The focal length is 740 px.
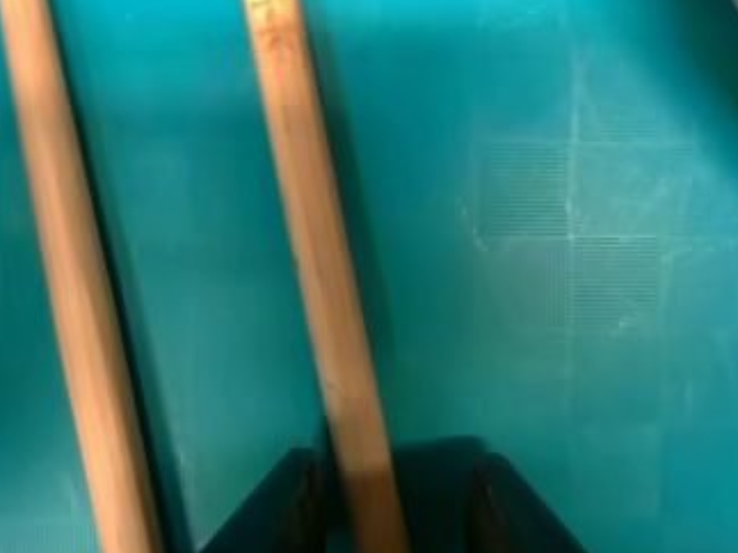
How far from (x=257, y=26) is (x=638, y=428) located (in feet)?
0.241

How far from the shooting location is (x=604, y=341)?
9.9 centimetres

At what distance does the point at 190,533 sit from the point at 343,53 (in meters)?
0.068

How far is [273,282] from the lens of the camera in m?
0.100

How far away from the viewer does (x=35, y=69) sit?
95 mm

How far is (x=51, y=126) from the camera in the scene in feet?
0.315

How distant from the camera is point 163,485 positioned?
0.103m

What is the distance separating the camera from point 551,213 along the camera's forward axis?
0.321ft

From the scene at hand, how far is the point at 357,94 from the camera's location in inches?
3.83

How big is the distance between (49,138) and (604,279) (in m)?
0.075

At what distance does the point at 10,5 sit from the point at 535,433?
89 mm

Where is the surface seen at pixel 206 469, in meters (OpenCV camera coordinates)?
(-0.022, 0.026, 0.102)

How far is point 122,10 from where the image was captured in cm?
9.7

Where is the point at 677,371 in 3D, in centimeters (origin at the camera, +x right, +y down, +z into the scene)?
(4.2, 1.3, 9.9)

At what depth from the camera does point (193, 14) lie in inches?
3.81

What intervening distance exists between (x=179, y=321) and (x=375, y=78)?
4.2 cm

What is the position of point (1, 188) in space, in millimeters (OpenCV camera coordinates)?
(-49, -12, 100)

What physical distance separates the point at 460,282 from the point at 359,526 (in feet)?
0.112
